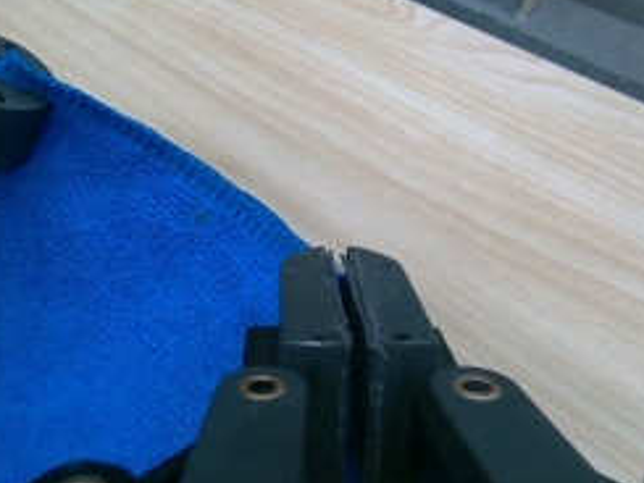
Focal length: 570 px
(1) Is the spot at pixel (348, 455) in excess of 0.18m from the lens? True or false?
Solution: False.
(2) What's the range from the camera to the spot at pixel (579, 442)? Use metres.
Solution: 0.191m.
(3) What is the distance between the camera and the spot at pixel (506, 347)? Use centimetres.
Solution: 21.1cm.
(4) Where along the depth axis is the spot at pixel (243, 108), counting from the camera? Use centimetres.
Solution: 28.3cm.
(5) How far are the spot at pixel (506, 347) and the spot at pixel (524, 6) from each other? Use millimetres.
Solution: 1339mm.
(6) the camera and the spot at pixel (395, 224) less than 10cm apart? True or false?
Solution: False.
